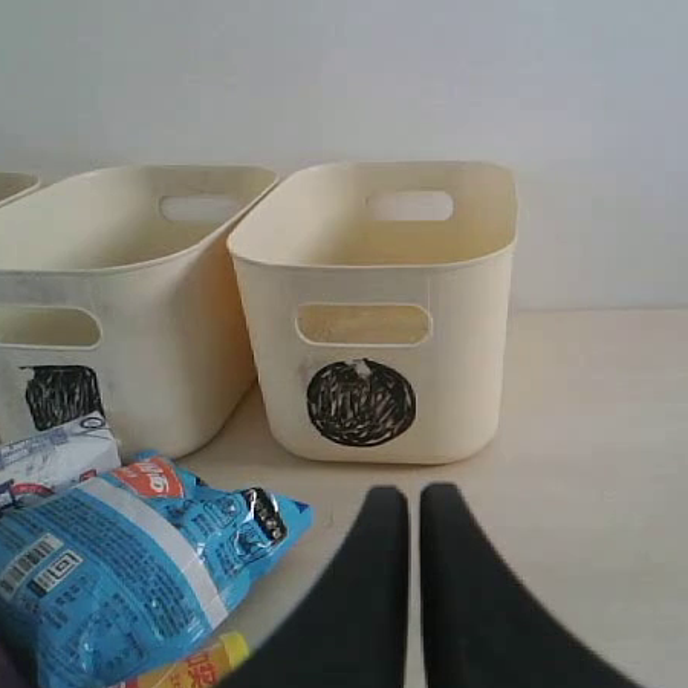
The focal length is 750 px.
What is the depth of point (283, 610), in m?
0.385
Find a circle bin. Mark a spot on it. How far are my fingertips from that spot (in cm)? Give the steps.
Where the fingertips would meet: pixel (414, 535), depth ≈ 12.0 cm
Circle bin: pixel (320, 275), depth ≈ 41.7 cm
Ahead = object depth - fingertip depth = 41.7 - 12.0 = 29.7 cm
Right of the fingertips ≈ -5.4 cm
Down from the fingertips ≈ -6.5 cm
Distance = √(ahead² + right² + down²) = √(29.7² + (-5.4)² + (-6.5)²) = 30.9 cm
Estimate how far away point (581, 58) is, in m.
0.588
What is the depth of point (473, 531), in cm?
9.7
